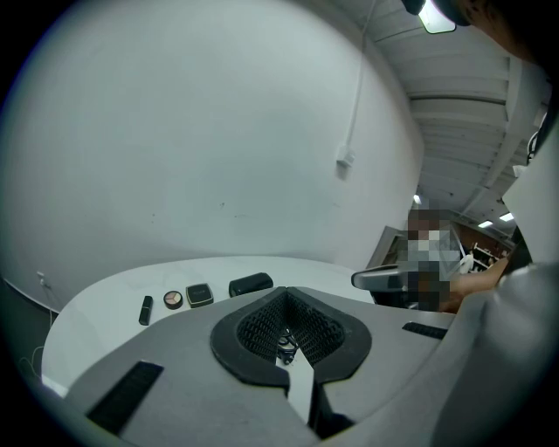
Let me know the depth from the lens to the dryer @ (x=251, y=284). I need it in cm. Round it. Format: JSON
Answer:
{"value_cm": 33}
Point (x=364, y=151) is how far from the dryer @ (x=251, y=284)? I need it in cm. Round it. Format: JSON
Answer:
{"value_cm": 94}
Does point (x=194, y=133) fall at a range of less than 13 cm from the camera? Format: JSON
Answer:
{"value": false}
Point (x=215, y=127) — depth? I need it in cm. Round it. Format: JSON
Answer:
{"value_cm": 35}
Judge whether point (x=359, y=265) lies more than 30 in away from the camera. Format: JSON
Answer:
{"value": true}
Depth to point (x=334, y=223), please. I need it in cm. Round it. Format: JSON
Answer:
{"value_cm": 77}
